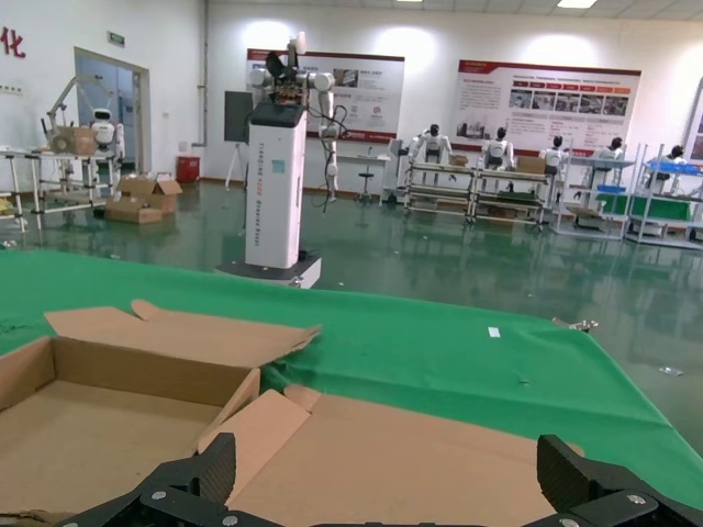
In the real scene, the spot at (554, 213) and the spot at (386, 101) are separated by 294 centimeters, point to point.
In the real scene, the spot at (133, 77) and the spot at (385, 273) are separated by 485 centimeters, point to point.
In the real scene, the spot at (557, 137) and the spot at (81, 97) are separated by 641 centimeters, point to point.
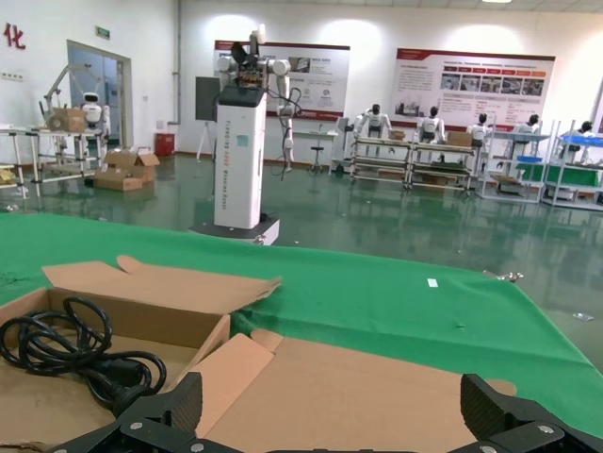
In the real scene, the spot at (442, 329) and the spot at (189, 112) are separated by 730 centimeters, point to point.
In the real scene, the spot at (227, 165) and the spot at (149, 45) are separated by 515 centimeters, point to point.
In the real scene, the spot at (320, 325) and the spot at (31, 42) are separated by 604 centimeters, point to point.
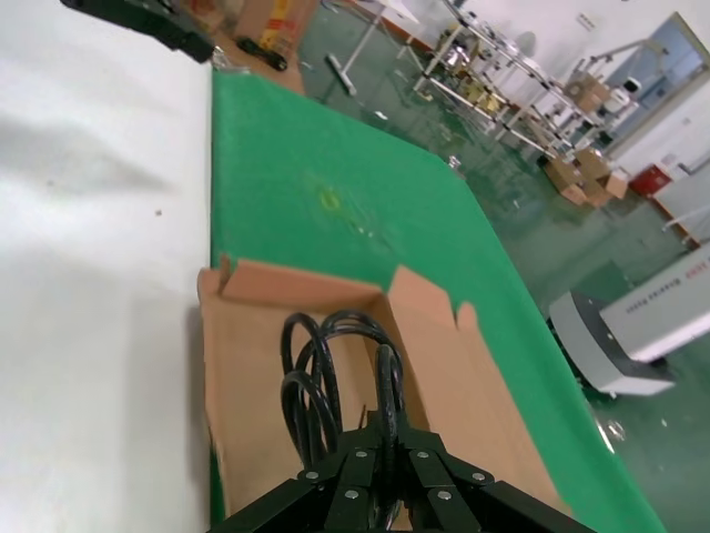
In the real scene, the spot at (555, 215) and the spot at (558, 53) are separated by 224 centimeters, point to point.
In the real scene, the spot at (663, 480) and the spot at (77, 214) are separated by 279 centimeters, point to point.
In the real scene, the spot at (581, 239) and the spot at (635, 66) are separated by 272 centimeters, point to point.
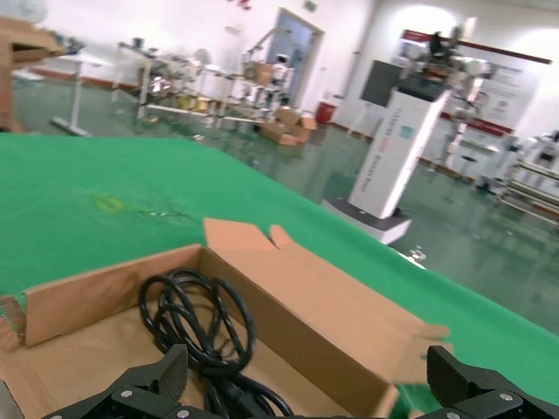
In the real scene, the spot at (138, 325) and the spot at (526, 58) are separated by 695 centimeters, point to point.
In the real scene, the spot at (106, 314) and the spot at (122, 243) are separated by 14 centimeters, point to point.
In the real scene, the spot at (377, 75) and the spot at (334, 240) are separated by 602 centimeters, point to point.
